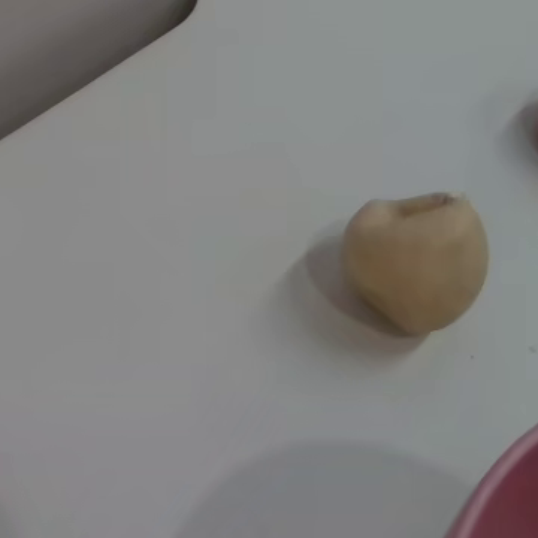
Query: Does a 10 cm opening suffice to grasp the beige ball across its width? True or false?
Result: true
